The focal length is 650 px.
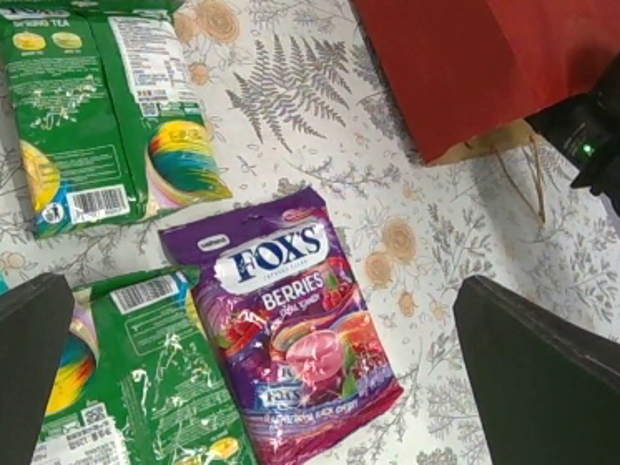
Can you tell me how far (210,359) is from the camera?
14.81 inches

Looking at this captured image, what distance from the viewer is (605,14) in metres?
0.64

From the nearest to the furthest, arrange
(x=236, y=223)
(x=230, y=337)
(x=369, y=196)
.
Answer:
(x=230, y=337), (x=236, y=223), (x=369, y=196)

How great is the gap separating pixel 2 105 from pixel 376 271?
307 mm

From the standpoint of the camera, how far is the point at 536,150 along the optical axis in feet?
2.42

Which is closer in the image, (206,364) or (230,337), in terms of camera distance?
(206,364)

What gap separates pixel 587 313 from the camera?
0.73 metres

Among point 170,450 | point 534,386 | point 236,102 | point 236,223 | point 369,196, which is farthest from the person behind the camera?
point 369,196

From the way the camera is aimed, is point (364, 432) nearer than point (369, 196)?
Yes

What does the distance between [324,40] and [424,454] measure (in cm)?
35.9

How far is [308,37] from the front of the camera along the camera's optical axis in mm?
565

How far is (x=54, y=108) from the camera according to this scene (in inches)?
14.52

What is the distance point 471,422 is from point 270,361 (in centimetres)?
22.3

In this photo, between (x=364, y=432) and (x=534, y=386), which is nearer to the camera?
(x=534, y=386)

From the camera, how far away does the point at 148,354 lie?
13.82 inches

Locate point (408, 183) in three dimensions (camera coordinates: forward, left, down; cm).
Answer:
(59.2, -8.9, -4.5)

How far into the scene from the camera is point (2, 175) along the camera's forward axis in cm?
36.5

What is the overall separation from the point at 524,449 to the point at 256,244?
1.106 ft

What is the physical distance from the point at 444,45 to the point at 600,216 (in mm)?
374

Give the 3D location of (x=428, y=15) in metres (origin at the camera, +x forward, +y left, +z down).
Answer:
(0.560, -0.103, -0.189)

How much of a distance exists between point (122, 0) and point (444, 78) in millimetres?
283

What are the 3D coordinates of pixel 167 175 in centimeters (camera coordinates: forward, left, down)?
(40.8, 9.1, -3.7)

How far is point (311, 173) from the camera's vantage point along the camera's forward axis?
1.704 ft
